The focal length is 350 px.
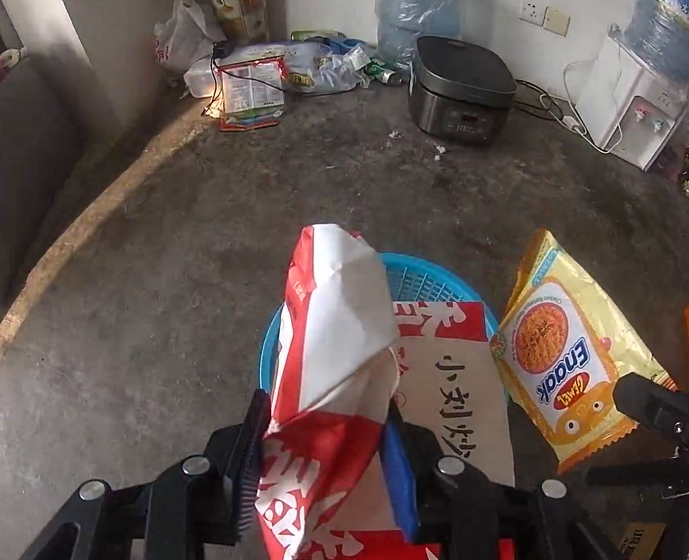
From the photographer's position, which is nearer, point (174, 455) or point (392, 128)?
point (174, 455)

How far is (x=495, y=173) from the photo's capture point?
751mm

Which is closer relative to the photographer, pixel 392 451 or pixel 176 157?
pixel 392 451

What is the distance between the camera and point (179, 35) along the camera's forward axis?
0.773 metres

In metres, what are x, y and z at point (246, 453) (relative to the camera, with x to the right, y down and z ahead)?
(-0.024, 0.043, 0.076)

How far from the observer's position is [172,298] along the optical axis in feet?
1.889

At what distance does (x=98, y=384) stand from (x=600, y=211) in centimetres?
120.0

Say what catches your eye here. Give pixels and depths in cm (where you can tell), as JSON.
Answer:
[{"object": "dispenser", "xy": [630, 98]}, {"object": "blue plastic basket", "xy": [425, 278]}, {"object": "grey rice cooker", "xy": [459, 89], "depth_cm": 61.8}, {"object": "packet", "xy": [567, 354]}]

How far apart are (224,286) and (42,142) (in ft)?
2.417

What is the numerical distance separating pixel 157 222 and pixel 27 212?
1.460 feet

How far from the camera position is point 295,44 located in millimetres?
853

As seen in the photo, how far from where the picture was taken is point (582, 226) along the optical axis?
698 millimetres

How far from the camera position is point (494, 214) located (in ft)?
2.257

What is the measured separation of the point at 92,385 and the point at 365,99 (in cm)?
92.6

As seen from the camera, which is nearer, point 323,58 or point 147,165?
point 147,165

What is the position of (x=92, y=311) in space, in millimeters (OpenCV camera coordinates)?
(-495, 50, 558)

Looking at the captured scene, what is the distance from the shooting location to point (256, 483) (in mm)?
81

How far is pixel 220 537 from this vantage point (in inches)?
2.12
